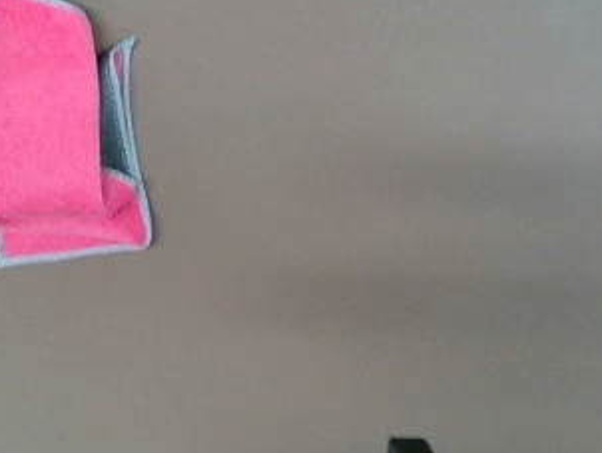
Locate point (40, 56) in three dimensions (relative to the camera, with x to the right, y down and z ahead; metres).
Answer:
(-0.153, -0.100, 0.436)

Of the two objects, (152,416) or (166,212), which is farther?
(152,416)

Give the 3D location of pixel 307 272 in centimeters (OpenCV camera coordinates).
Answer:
(0.3, 2.9, 51.5)

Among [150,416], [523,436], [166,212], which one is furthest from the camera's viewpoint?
[523,436]

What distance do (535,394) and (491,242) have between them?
0.117m

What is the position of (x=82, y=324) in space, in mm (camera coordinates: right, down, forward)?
(-145, 65, 506)

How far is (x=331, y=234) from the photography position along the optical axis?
0.510 meters

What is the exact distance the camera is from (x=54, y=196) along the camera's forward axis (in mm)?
445

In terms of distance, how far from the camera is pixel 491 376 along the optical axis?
554 mm

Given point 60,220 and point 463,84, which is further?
point 463,84

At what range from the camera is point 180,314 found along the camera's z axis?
0.512m

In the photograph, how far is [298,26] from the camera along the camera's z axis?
47.1cm

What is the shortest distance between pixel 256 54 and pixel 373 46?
2.88 inches

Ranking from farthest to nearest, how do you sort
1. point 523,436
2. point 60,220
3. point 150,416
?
point 523,436, point 150,416, point 60,220

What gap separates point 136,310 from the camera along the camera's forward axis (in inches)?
20.00

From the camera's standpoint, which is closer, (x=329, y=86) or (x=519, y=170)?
(x=329, y=86)

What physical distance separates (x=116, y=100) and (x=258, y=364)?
0.658ft

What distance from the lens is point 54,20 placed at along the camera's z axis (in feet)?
1.419

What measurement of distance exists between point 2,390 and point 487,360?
1.083 ft

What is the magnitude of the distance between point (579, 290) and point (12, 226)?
1.227 feet

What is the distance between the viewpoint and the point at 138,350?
515 millimetres

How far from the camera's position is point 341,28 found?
475 mm

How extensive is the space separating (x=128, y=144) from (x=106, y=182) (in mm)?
30
